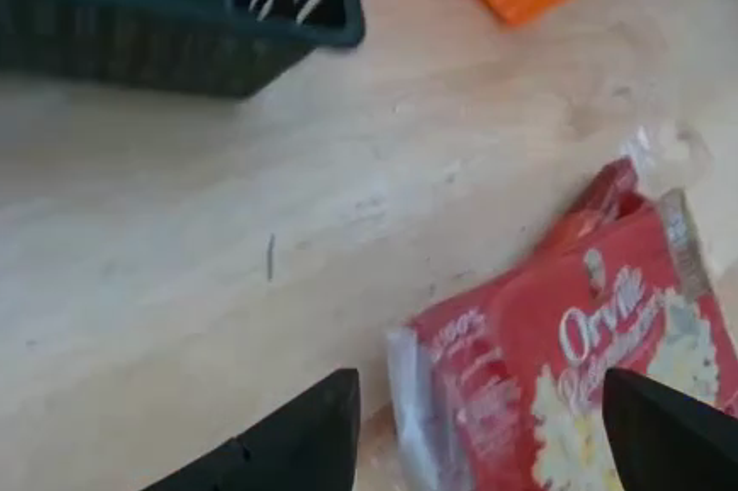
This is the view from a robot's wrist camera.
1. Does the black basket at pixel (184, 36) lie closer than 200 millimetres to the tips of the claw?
Yes
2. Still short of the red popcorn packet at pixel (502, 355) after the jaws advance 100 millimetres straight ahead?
No
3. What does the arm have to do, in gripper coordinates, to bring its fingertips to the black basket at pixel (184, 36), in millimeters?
66 left, 67 up and 39 forward
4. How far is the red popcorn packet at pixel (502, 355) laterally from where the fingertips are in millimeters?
10 right
